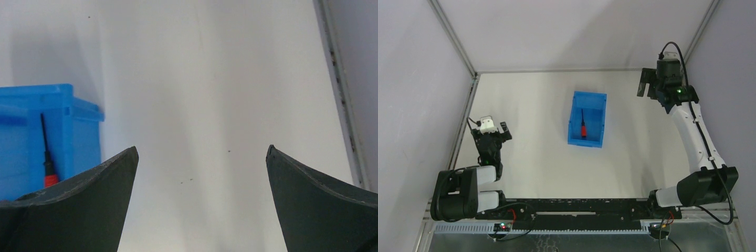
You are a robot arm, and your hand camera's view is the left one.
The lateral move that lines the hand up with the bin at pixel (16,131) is 31 cm to the left.
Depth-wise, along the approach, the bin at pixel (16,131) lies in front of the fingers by 15 cm.
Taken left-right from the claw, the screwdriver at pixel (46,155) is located 28 cm to the left.
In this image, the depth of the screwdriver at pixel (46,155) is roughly 40 cm.
